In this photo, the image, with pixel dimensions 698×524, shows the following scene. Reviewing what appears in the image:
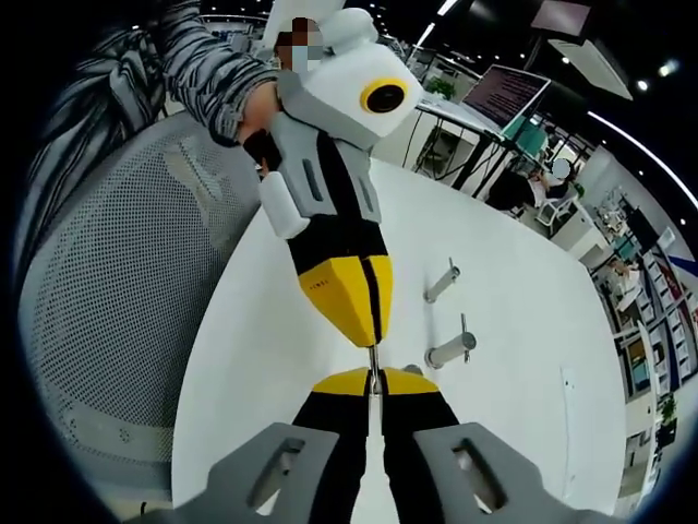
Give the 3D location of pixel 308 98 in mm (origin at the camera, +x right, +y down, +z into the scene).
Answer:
(-28, -85, 92)

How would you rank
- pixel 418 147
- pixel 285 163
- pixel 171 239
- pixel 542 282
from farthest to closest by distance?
pixel 418 147 > pixel 542 282 > pixel 171 239 > pixel 285 163

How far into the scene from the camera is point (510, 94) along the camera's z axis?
40.5 centimetres

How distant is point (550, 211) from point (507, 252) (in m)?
2.27

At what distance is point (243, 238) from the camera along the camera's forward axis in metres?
0.26

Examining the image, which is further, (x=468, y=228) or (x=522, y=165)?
(x=522, y=165)

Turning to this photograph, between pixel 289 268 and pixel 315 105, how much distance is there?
193mm

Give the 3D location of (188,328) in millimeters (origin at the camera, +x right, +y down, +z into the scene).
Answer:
(-193, 67, 196)

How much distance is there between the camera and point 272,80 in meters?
0.11

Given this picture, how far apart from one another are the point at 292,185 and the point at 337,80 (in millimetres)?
60

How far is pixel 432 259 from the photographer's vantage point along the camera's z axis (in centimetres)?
34.2

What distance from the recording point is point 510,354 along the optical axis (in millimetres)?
277

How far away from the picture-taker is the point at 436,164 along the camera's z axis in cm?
234.4

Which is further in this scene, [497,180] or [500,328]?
[497,180]

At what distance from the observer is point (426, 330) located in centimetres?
26.4

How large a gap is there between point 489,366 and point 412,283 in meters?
0.16

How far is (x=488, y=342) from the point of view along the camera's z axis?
0.28 m

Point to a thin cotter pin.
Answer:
(373, 361)
